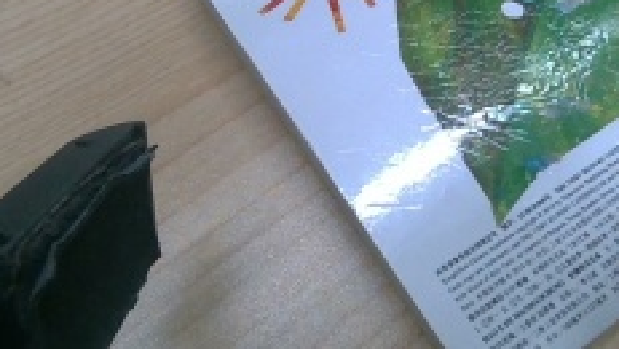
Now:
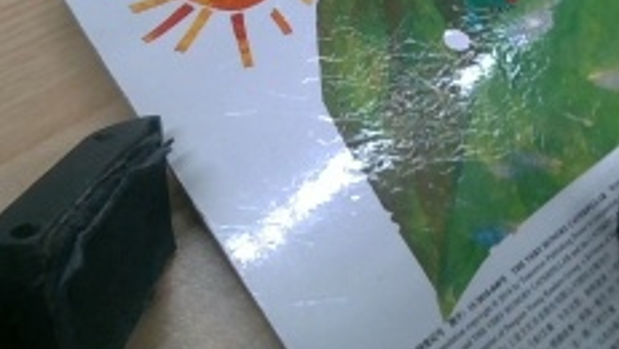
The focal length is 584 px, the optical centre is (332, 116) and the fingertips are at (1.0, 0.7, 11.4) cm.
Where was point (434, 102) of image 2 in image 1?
[493, 60]
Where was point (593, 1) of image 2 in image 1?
out of view
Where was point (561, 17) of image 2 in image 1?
out of view
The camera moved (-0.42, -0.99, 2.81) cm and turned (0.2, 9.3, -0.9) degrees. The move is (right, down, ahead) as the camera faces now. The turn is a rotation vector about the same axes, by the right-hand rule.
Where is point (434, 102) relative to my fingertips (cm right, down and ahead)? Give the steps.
Match in image 1: (493, 60)
Lens distortion: small
Corrected for the turn = (493, 60) rotated by (-0.2, -9.3, 0.9) degrees = (395, 65)
Shift in x = 395 - 434 = -39 px
Pixels from centre = 395 - 332 = 63 px
Depth = (focal length * move right - pixels from centre * move ahead) / shift = (584 * (-0.42) - 63 * 2.81) / (-39) = (-245.28 - 177.03) / (-39) = -422.31 / (-39) = 10.8 cm
Right of the camera = (x - centre x) * depth / focal length = (434 - 332) * 10.8 / 584 = 1.9 cm
Down from the camera = (y - centre y) * depth / focal length = (102 - 116) * 10.8 / 584 = -0.3 cm
Offset = (right, down, depth) - fingertips = (1.9, -0.3, 10.8) - (1.0, 0.7, 11.4) = (0.9, -1.0, -0.6) cm
Would the fingertips close on that exact spot? maybe
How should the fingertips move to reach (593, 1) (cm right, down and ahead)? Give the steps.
Match in image 1: out of view, so can't triangulate
Estimated depth ≈ 12.5 cm
Right of the camera = (x - centre x) * depth / focal length = (593 - 332) * 12.5 / 584 = 5.6 cm
Down from the camera = (y - centre y) * depth / focal length = (1 - 116) * 12.5 / 584 = -2.5 cm
Offset = (right, down, depth) - fingertips = (5.6, -2.5, 12.5) - (1.0, 0.7, 11.4) = (4.6, -3.2, 1.1) cm
Would the fingertips close on that exact spot? no
